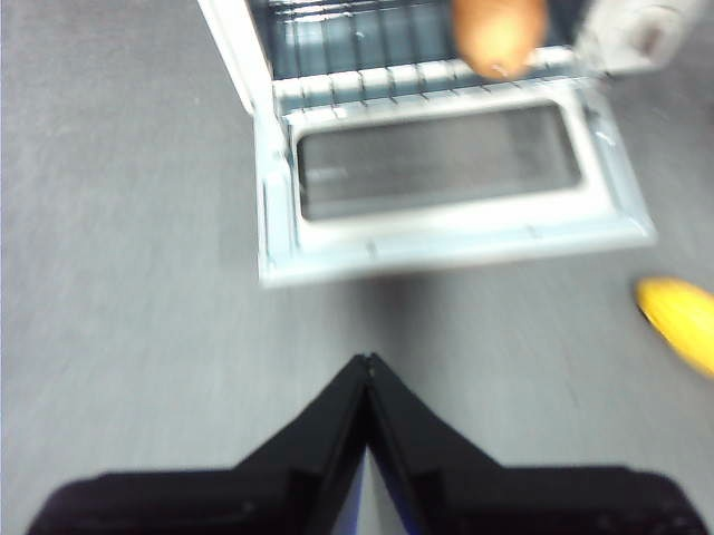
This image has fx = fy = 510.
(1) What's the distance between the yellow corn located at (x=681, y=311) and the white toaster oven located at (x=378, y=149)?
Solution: 0.277 meters.
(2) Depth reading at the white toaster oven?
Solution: 0.468 meters.
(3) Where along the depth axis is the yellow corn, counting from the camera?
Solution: 0.369 meters.
